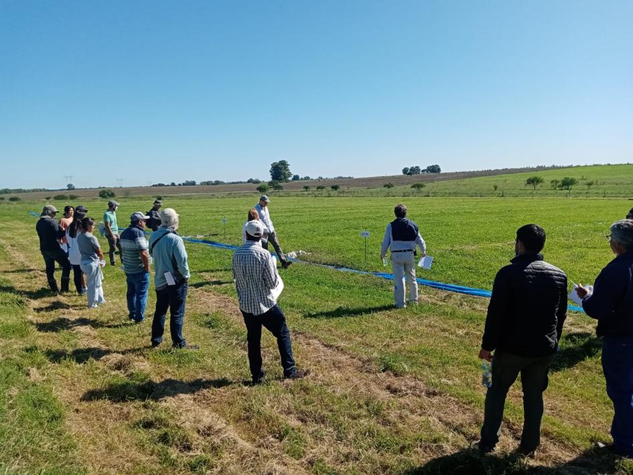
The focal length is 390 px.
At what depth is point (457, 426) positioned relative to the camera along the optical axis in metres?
4.36

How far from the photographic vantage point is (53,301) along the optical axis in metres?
9.31

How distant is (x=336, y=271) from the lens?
1240 centimetres

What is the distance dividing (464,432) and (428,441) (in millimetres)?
469

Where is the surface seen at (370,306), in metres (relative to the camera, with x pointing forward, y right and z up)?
(8.76, 1.19, -1.54)

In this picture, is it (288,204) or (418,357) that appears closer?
(418,357)

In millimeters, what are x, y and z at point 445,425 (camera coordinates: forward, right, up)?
(4391, 1436, -2094)

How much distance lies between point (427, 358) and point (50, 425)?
4.91 m

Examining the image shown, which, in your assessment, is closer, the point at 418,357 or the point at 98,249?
the point at 418,357

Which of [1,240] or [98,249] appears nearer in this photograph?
[98,249]

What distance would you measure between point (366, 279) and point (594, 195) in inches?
2133

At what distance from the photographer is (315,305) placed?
8.79 metres

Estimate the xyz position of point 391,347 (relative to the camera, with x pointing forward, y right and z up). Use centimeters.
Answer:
(652, 124, -182)

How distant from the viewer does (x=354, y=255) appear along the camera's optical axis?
48.4 feet

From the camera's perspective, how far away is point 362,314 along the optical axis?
26.9 ft

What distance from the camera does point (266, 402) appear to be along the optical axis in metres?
4.78

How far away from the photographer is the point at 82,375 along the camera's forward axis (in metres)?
5.50

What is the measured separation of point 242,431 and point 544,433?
328 centimetres

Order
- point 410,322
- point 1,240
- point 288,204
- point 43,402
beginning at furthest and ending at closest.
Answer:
point 288,204
point 1,240
point 410,322
point 43,402

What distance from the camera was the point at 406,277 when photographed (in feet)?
28.3

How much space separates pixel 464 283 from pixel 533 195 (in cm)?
5212

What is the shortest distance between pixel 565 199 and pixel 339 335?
49.0 m

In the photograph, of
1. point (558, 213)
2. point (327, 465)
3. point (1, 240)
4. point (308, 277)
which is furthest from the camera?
point (558, 213)
